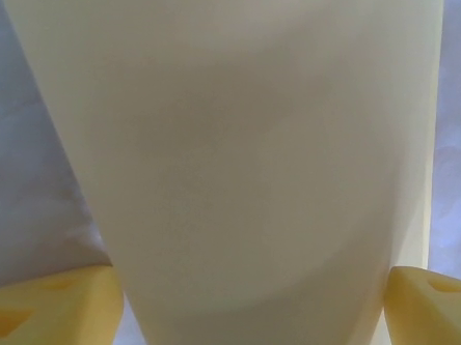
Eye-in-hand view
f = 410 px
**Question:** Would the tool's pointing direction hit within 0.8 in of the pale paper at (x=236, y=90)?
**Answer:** Nope

